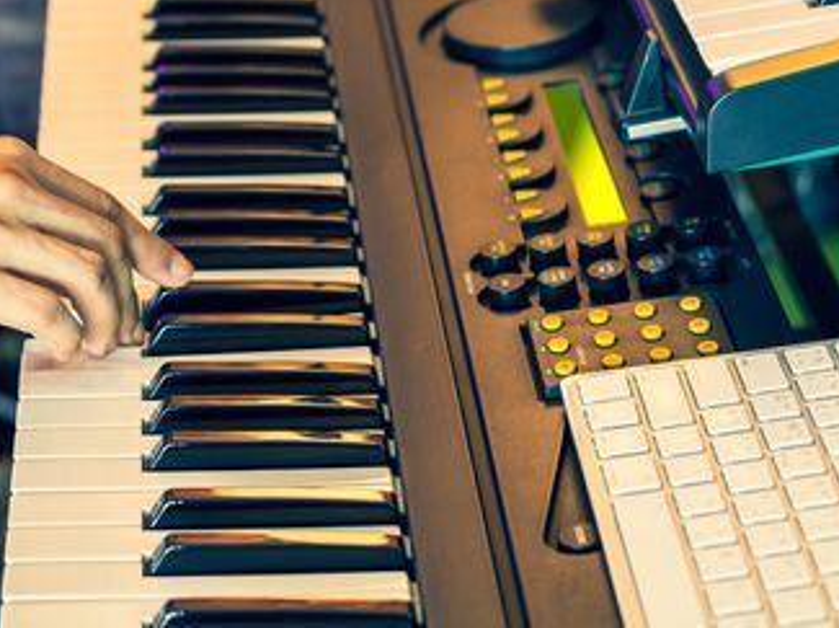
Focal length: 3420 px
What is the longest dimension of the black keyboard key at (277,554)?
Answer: Approximately 3.5 in.
